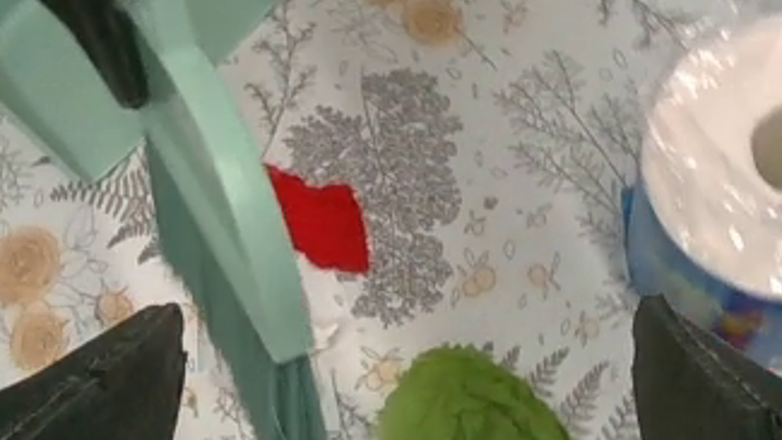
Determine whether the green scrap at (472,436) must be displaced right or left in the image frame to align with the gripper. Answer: left
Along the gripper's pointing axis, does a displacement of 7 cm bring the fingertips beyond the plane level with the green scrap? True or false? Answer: false
